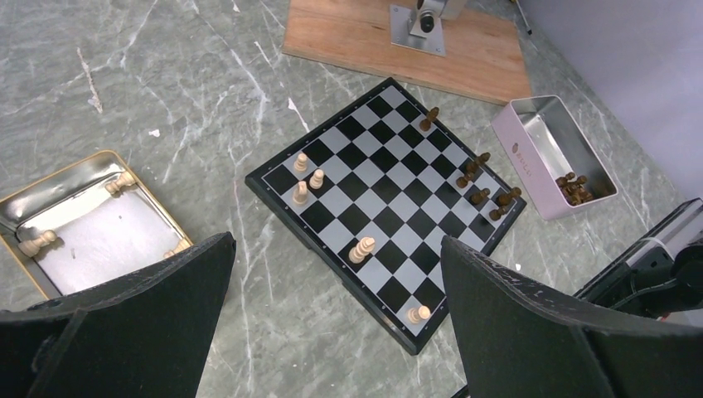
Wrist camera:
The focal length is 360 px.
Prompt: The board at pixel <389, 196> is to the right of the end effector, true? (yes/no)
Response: Yes

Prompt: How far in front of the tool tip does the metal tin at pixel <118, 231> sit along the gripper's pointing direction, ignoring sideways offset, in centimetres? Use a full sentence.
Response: Looking down the gripper's axis, the fingertips are behind the metal tin at pixel <118, 231> by 12.8 centimetres.

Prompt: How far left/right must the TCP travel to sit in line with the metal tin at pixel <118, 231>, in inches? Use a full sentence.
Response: The lateral shift required before the jaws line up with the metal tin at pixel <118, 231> is 9.4 inches left.

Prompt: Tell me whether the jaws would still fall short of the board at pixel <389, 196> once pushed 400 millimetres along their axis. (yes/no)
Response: No

